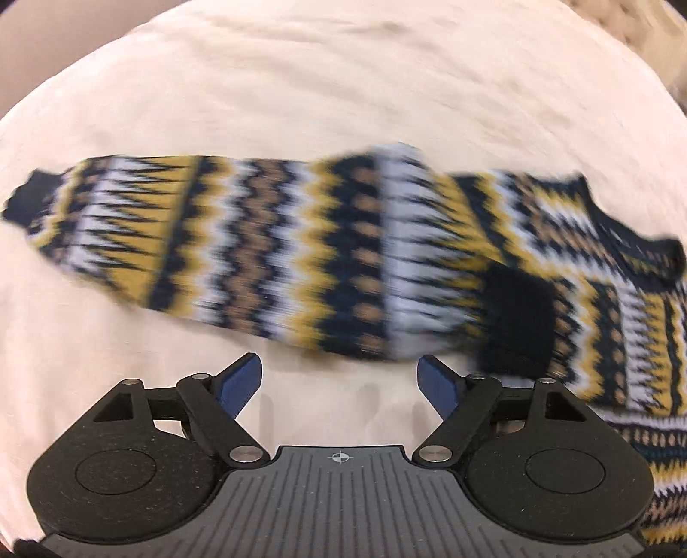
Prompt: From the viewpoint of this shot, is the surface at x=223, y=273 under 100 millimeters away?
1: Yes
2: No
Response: 2

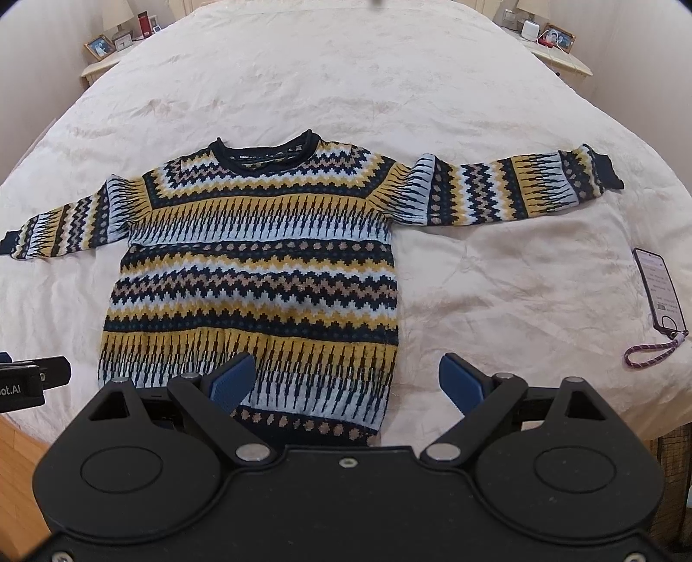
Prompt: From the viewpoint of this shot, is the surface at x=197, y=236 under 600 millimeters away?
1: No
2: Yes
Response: 2

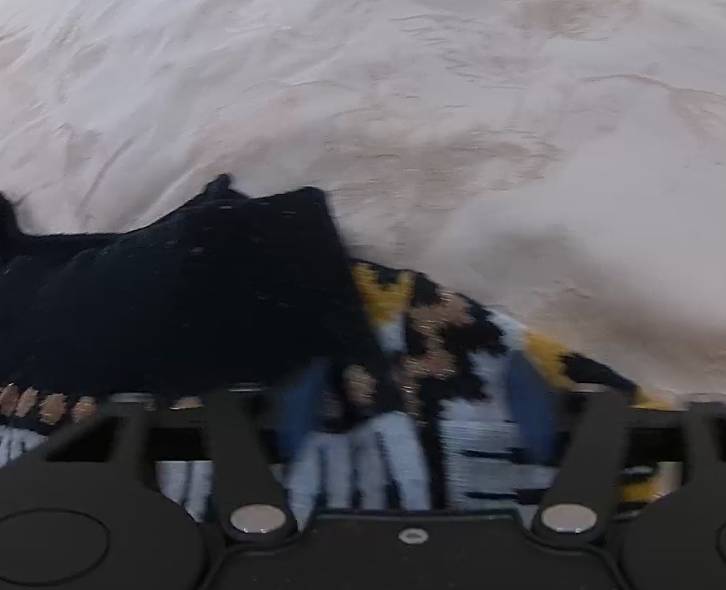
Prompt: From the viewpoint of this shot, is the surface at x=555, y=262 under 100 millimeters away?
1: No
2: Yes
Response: 1

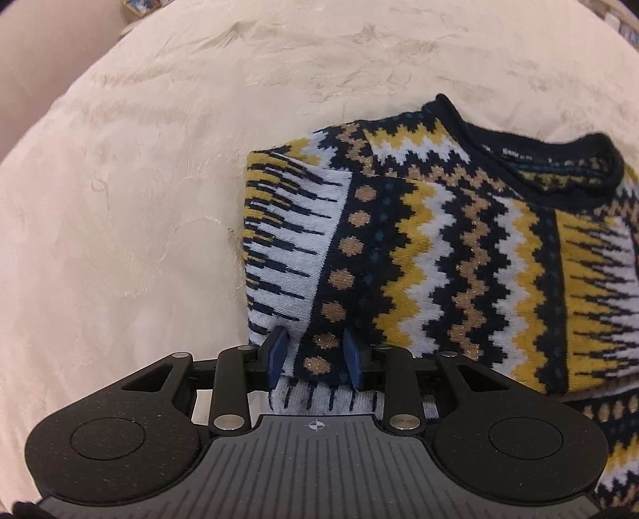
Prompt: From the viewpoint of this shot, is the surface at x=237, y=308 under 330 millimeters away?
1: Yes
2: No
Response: 1

